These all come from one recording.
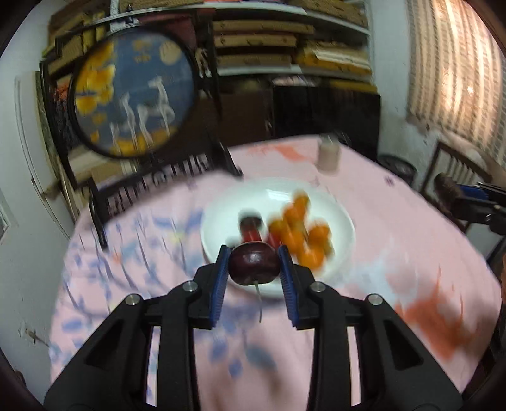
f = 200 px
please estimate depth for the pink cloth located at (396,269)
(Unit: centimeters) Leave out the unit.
24.9
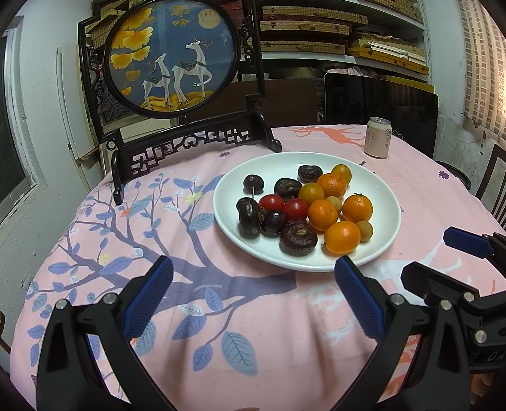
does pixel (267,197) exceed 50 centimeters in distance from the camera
no
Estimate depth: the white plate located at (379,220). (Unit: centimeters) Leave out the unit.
23.0
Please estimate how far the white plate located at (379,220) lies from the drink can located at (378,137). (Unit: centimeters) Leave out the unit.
25.5
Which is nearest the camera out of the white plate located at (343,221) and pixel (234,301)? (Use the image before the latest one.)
pixel (234,301)
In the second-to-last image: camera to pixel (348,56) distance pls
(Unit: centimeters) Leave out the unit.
103.5
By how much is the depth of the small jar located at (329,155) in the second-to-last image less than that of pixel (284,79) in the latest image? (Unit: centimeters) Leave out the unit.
48.5
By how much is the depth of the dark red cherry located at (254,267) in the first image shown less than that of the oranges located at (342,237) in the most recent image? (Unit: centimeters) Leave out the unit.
8.0
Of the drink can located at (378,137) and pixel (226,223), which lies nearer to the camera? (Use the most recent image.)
pixel (226,223)
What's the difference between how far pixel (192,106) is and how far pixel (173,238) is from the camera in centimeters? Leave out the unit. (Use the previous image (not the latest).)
7.5
